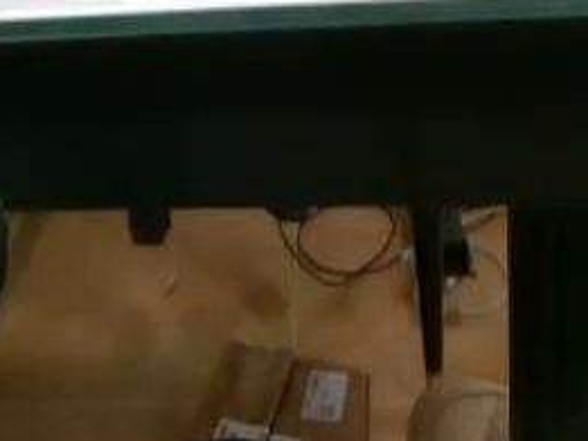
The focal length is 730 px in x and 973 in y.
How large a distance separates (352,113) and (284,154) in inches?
0.77

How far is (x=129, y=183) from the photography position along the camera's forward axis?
7.69 inches

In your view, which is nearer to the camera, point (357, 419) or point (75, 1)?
point (75, 1)

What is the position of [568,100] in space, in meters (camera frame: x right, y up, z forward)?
(0.065, 0.022, 0.178)

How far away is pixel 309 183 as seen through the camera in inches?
7.60

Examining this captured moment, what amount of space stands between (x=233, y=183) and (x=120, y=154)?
0.03m

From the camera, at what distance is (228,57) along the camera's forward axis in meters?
0.18

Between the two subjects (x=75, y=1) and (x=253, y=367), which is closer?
(x=75, y=1)

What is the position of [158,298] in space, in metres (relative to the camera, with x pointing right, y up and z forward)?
(-0.284, -0.120, 1.492)

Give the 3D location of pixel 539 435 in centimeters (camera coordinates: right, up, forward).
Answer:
(10.1, -6.7, 30.8)

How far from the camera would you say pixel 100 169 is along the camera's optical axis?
0.636 feet

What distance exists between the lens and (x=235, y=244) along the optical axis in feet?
5.36

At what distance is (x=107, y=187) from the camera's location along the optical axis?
0.643 feet

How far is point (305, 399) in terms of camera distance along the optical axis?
3.248 ft

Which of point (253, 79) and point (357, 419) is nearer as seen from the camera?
point (253, 79)

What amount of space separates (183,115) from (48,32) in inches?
1.45

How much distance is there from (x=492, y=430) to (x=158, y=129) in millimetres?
454

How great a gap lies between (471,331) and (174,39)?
1.25 m

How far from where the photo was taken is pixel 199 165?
0.630ft

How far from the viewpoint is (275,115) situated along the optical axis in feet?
0.60
